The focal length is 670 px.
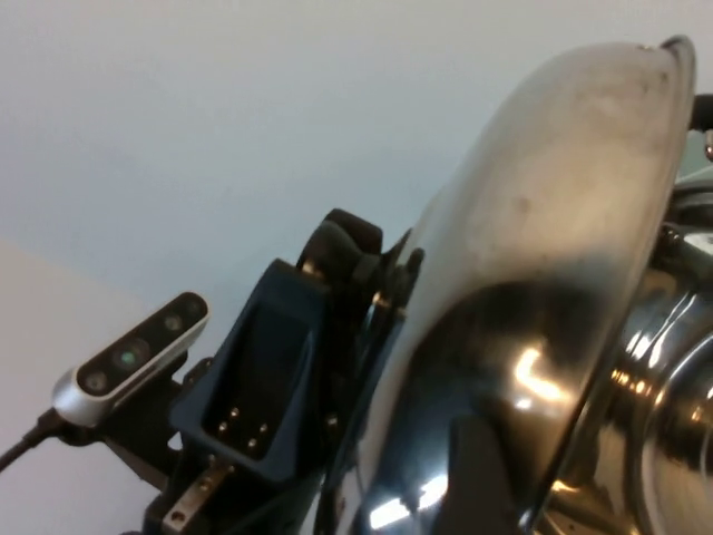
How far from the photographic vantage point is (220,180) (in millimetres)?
827

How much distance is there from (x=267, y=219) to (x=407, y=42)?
38.2 centimetres

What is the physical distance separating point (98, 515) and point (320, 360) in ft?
3.081

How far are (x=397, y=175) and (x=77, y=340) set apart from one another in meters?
0.642

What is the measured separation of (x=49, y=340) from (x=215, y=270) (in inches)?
10.99

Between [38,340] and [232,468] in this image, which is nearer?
[232,468]

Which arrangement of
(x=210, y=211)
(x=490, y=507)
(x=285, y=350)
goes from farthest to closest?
(x=210, y=211) > (x=285, y=350) > (x=490, y=507)

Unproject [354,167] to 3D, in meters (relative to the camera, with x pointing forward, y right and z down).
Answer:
(0.740, 0.000, -0.126)

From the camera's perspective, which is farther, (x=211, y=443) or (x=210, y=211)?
(x=210, y=211)

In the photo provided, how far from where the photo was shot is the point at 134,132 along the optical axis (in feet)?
2.508

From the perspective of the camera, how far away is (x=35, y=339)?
1.056 metres

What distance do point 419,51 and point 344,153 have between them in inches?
7.00

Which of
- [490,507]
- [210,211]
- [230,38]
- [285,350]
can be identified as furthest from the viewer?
[210,211]

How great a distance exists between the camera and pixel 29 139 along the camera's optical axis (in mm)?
817

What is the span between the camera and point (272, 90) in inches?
25.63

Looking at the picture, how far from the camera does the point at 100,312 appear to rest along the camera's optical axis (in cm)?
111.3

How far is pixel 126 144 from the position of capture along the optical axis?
790mm

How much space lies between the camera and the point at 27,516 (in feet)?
3.188

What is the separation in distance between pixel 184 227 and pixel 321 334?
79.0 cm

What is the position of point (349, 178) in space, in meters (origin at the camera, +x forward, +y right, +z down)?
(0.763, -0.006, -0.117)

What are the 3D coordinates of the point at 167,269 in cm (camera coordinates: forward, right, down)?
(112.2, -30.9, -2.2)

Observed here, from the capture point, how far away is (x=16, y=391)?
3.391 feet

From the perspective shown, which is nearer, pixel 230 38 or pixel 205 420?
pixel 205 420
